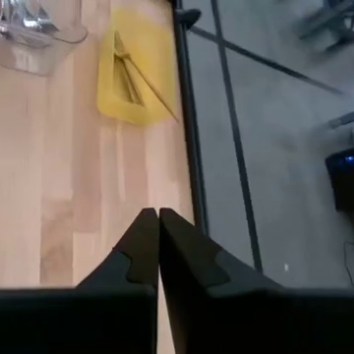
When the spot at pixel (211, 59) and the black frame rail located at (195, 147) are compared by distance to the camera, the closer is the black frame rail located at (195, 147).
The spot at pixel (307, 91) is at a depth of 10 feet.
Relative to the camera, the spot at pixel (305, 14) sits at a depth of 11 feet.
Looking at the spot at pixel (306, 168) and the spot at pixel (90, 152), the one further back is the spot at pixel (306, 168).
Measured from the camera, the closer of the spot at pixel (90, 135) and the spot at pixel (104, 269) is the spot at pixel (104, 269).
